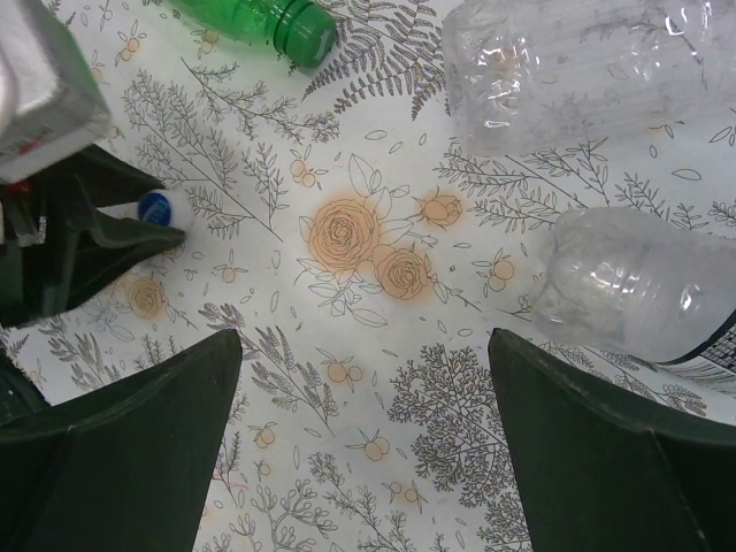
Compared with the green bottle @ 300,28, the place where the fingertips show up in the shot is lower.
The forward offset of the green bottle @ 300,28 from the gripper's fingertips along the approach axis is 16.4 cm.
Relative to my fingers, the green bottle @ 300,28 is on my left.
